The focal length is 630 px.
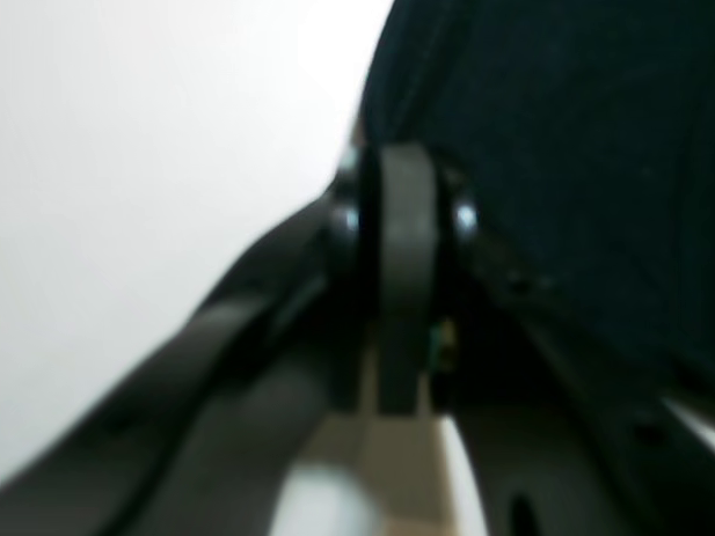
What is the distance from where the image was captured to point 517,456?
8.0 cm

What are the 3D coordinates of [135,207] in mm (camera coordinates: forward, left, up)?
(127, 44, 12)

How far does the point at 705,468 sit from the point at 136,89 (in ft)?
0.391

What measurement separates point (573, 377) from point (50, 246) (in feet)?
0.332

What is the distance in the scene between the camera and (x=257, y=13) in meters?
0.134

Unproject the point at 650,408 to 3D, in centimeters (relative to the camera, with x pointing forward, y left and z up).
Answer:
(6.6, -3.1, -1.5)

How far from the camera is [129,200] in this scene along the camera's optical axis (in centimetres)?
12.7

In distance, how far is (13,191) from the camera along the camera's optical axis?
0.125m

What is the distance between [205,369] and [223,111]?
75mm

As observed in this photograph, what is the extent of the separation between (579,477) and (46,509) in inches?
1.93

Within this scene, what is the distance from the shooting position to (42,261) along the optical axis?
0.407 feet

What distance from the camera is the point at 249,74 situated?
133 mm

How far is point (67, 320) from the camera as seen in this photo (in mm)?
124

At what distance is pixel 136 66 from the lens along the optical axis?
5.12 inches

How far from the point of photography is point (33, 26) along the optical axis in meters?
0.129

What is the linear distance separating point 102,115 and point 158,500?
0.310 ft

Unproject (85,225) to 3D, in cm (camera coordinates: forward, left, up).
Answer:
(12.6, 5.3, 0.9)
